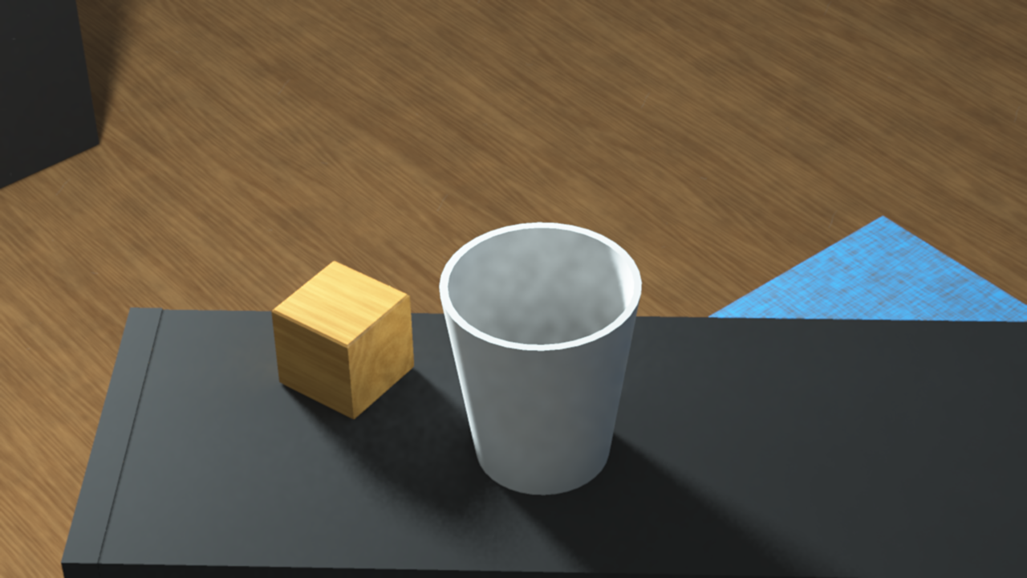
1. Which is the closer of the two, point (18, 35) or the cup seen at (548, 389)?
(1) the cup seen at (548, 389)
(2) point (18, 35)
1
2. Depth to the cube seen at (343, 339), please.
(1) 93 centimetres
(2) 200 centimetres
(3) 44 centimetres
1
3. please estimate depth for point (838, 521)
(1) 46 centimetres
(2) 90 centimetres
2
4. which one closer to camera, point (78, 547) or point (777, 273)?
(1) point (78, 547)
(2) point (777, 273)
1
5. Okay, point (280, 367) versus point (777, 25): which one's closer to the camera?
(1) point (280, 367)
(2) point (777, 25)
1
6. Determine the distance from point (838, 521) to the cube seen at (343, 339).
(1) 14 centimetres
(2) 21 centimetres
2
